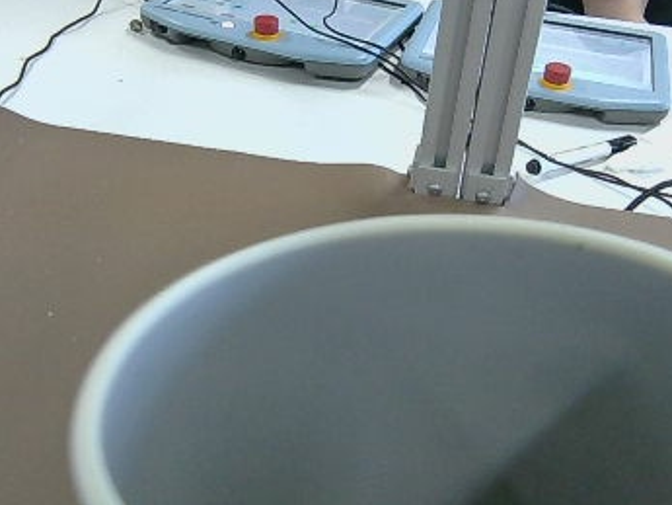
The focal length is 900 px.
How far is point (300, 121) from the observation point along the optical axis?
3.021 feet

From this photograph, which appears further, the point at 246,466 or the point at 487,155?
the point at 487,155

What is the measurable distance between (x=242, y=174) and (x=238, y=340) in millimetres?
464

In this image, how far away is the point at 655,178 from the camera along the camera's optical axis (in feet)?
2.856

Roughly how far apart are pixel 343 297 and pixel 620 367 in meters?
0.056

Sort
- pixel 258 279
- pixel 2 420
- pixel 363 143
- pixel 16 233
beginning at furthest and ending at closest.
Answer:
pixel 363 143 > pixel 16 233 > pixel 2 420 > pixel 258 279

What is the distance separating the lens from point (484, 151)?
585 mm

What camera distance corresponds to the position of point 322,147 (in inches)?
34.74

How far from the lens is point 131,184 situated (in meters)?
0.608

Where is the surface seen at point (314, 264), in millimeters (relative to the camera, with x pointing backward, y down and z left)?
(-173, 2, 4)

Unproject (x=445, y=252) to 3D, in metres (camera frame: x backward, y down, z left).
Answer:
(-0.178, 0.000, -0.022)

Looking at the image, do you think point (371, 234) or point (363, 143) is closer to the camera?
point (371, 234)

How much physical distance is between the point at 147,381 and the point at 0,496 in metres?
0.281

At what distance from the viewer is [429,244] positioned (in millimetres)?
177

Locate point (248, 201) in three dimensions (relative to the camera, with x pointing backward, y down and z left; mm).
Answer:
(-600, -34, 58)

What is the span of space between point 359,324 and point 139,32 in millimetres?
970

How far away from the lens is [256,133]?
2.936 ft

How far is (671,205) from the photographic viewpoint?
28.70 inches

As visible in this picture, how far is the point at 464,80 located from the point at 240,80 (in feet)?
1.556

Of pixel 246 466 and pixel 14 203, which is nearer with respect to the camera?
pixel 246 466

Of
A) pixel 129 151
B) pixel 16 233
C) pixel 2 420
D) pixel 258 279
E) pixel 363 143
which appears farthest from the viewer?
pixel 363 143

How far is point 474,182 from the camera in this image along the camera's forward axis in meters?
0.598

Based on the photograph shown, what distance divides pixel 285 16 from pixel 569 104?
353 millimetres
